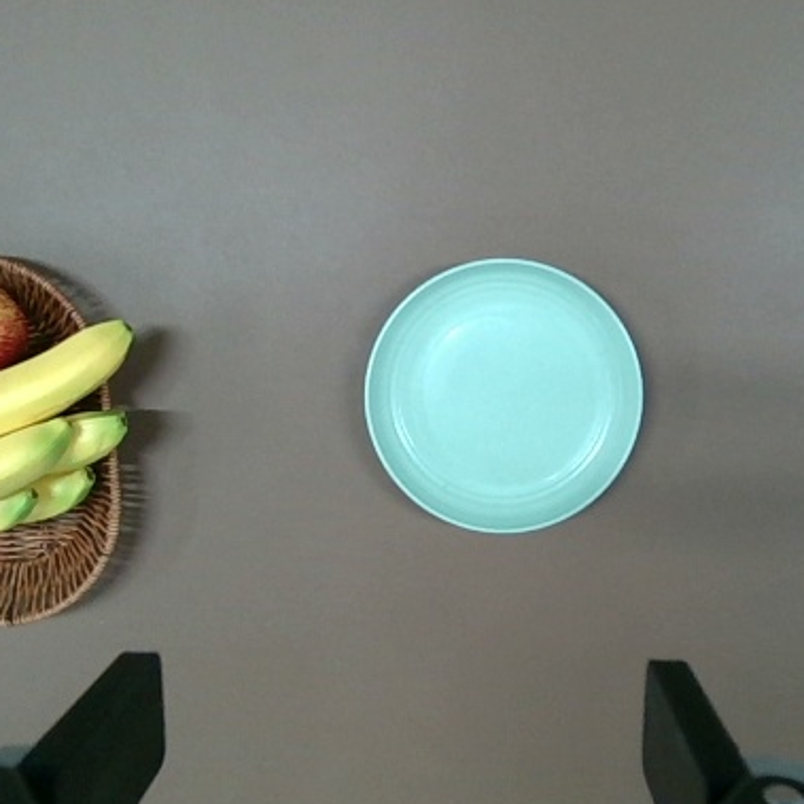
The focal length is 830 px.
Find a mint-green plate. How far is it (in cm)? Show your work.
Pixel: (503, 376)
Edge pixels: (365, 395), (641, 395)
Apparent size = 641 - 365 = 276 px
Actual size: about 19.8 cm
Distance from the camera = focal length * actual size / apparent size = 830 * 19.8 / 276 = 59.5 cm
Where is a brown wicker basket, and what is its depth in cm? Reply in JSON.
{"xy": [22, 575], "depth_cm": 63.5}
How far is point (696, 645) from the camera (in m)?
0.636
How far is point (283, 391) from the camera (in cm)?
62.0
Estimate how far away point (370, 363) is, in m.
0.589
